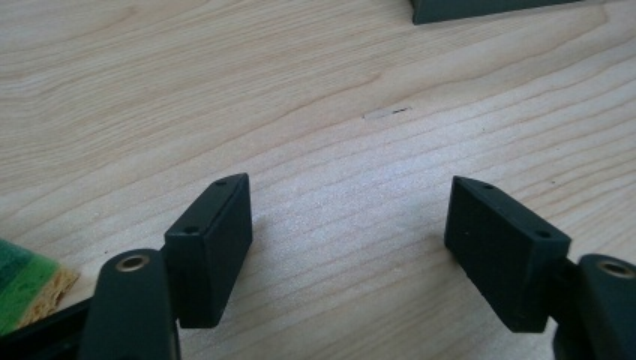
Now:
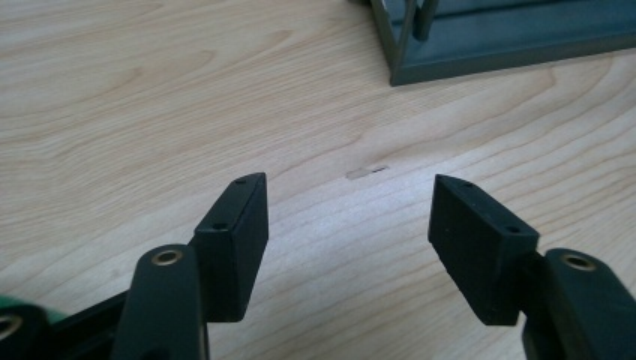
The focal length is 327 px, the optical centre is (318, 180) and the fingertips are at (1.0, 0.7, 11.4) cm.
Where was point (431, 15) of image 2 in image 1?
out of view
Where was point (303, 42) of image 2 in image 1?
out of view
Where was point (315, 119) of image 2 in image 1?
[328, 57]
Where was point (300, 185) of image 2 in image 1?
[310, 125]
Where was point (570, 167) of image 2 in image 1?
[629, 109]
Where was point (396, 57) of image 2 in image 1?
out of view
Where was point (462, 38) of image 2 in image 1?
out of view
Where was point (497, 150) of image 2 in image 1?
[538, 91]
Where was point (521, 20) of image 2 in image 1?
out of view
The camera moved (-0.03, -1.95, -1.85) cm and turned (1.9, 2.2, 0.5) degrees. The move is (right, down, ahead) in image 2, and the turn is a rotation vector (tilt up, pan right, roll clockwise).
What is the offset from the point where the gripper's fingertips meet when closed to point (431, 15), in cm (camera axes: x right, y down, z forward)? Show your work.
Same point in image 1: out of view, so can't triangulate
Estimated depth ~ 17.0 cm
Right of the camera = (x - centre x) * depth / focal length = (431 - 318) * 17.0 / 327 = 5.9 cm
Down from the camera = (y - centre y) * depth / focal length = (15 - 180) * 17.0 / 327 = -8.6 cm
From the fingertips = (right, down, depth) - fingertips = (5.9, -8.6, 17.0) - (1.0, 0.7, 11.4) = (4.9, -9.3, 5.6) cm
Would the fingertips close on that exact spot? no
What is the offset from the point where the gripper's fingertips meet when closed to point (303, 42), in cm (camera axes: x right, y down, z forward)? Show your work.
Same point in image 1: out of view, so can't triangulate
Estimated depth ~ 20.3 cm
Right of the camera = (x - centre x) * depth / focal length = (303 - 318) * 20.3 / 327 = -0.9 cm
Down from the camera = (y - centre y) * depth / focal length = (42 - 180) * 20.3 / 327 = -8.6 cm
From the fingertips = (right, down, depth) - fingertips = (-0.9, -8.6, 20.3) - (1.0, 0.7, 11.4) = (-1.9, -9.3, 8.9) cm
Would the fingertips close on that exact spot? no
